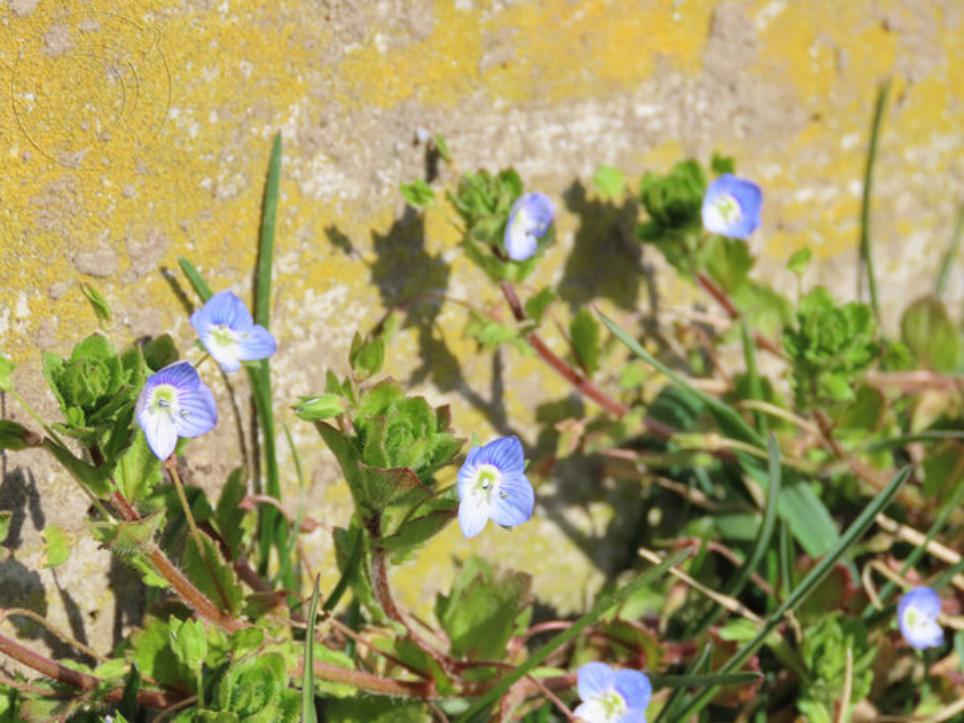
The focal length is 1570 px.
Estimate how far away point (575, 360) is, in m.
0.190
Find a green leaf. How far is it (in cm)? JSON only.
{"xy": [482, 609], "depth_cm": 17.2}
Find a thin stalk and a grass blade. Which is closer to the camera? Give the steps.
Thin stalk: at (868, 200), depth ≈ 21.7 cm
Grass blade: at (264, 368), depth ≈ 16.6 cm
Depths: 16.6 < 21.7
Answer: grass blade
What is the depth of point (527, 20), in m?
0.184
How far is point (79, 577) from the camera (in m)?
0.163
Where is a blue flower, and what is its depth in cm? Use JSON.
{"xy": [494, 487], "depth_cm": 15.2}
